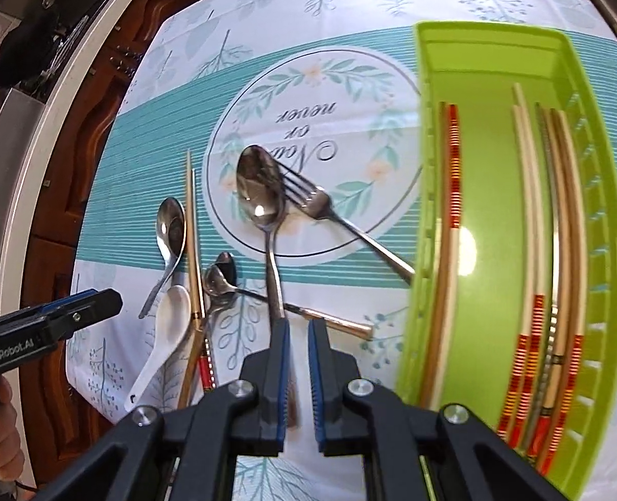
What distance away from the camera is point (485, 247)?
16.3cm

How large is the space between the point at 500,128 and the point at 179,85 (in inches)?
14.11

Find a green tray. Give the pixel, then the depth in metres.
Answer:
[475,63], 0.176 metres

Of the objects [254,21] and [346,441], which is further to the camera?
[254,21]

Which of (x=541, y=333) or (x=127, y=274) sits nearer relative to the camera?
(x=541, y=333)

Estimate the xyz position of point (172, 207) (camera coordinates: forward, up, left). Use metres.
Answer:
(0.267, 0.040, 0.125)

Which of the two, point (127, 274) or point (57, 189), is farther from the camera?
point (57, 189)

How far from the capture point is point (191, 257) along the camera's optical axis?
249 millimetres

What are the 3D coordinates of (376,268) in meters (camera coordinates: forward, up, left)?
(0.192, -0.011, -0.043)

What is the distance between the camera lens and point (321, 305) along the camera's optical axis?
20.1 cm

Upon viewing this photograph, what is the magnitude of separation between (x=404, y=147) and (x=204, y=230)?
0.568 ft

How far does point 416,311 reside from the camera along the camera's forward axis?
135 mm

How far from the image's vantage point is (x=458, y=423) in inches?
2.44

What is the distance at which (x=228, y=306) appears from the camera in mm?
229

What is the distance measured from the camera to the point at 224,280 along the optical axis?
0.737 ft

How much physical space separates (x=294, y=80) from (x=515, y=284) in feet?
0.79

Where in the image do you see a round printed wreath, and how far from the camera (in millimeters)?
(311,124), 235 millimeters

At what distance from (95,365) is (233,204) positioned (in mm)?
266

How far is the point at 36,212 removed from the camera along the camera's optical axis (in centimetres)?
36.3
